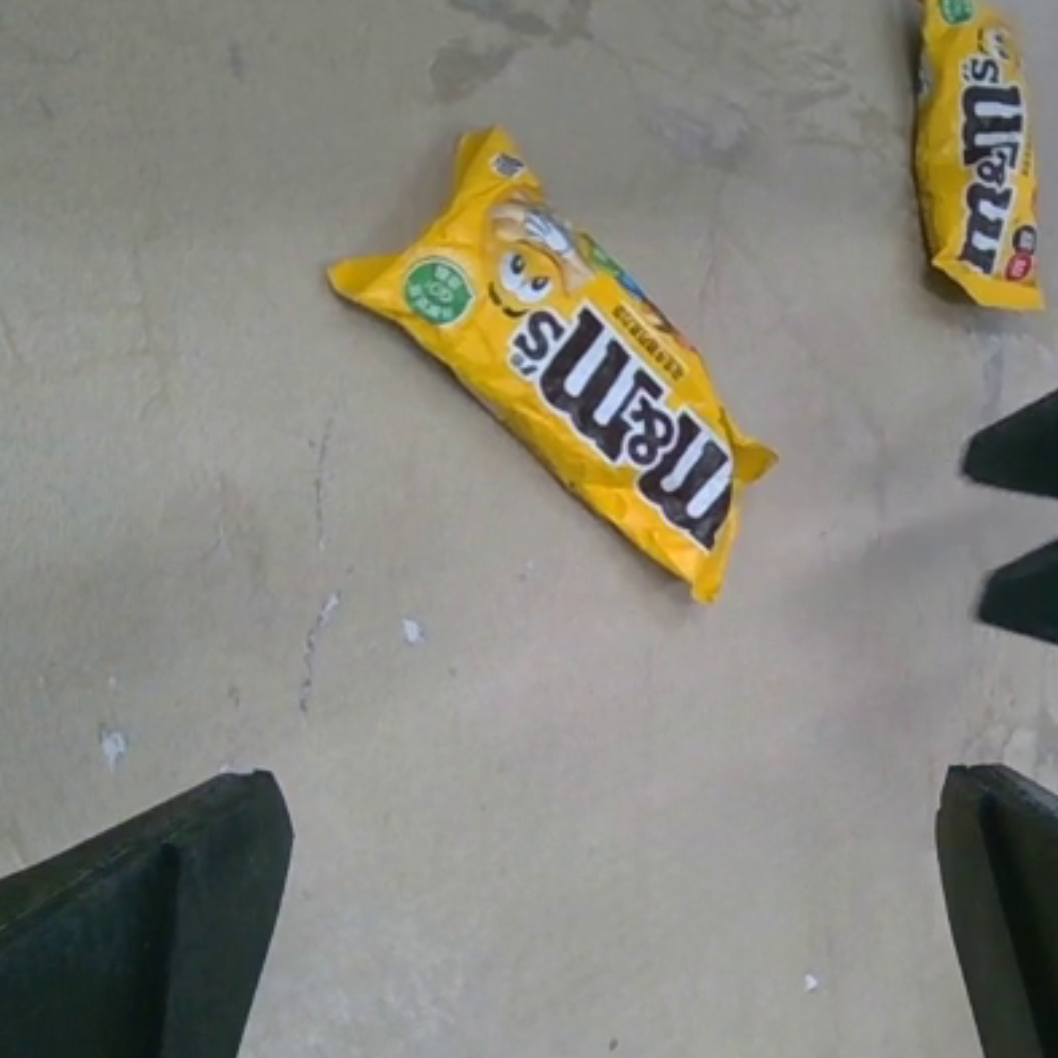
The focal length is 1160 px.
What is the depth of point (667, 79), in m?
0.35
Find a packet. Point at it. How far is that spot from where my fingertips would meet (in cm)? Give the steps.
Where the fingertips would meet: pixel (614, 795), depth ≈ 14.8 cm
Packet: pixel (503, 291), depth ≈ 27.6 cm
Forward = object depth - fingertip depth = 27.6 - 14.8 = 12.8 cm
Right of the fingertips ≈ -3.3 cm
Down from the fingertips ≈ -9.9 cm
Distance = √(forward² + right² + down²) = √(12.8² + (-3.3)² + (-9.9)²) = 16.5 cm
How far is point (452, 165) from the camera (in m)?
0.30
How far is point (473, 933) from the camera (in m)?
0.27
